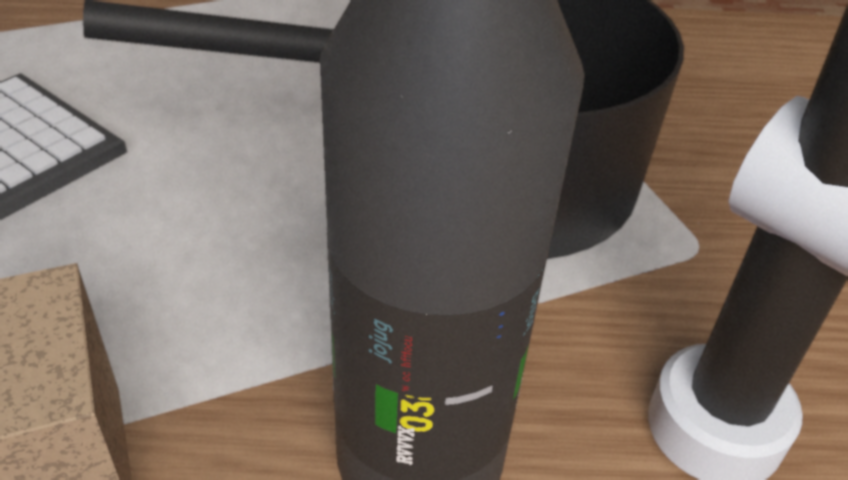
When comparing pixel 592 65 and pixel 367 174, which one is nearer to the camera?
pixel 367 174

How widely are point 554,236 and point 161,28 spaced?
10.51 inches

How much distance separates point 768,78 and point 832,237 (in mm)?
454

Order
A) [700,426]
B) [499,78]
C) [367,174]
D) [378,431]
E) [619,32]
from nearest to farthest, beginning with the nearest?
1. [499,78]
2. [367,174]
3. [378,431]
4. [700,426]
5. [619,32]

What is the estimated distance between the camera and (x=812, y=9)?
2.418 m

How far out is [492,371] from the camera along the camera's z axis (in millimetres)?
334

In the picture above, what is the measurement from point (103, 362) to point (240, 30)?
0.681 feet

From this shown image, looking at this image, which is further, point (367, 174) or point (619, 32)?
point (619, 32)

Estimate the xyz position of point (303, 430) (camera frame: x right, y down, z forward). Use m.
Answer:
(-0.064, 0.101, 0.444)

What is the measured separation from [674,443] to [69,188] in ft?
1.388

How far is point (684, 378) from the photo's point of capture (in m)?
0.438

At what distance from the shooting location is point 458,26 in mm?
240

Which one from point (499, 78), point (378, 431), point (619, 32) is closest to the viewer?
point (499, 78)

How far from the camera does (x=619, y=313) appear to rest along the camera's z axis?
517 mm

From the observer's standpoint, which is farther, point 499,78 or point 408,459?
point 408,459

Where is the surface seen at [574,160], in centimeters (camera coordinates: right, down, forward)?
(8.8, -4.6, 49.0)

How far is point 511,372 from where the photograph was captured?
0.348 m

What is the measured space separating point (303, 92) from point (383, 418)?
1.262 ft

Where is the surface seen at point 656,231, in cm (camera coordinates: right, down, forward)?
(15.9, -0.6, 57.3)

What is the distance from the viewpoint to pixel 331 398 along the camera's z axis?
46.0 cm

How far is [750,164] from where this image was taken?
332 millimetres

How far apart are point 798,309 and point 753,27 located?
51.4 cm

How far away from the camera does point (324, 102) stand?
0.903ft
